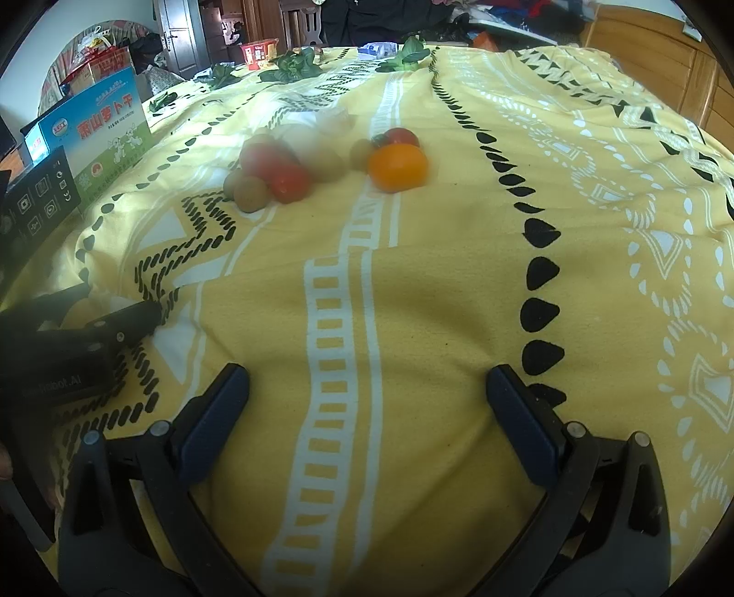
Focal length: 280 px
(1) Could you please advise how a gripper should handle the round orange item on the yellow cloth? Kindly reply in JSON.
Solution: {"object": "round orange item", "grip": "around its sides", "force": "gentle", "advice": "close slowly to avoid bruising it, and lift it straight up"}
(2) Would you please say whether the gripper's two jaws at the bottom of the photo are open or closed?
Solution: They are open.
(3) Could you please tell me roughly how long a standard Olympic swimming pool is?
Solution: A standard Olympic swimming pool is 50 metres long.
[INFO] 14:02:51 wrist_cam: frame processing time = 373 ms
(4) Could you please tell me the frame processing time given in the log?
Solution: 373 ms
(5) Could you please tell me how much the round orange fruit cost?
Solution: Can't tell from the photo.
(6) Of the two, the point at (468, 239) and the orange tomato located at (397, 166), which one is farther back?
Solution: The orange tomato located at (397, 166).
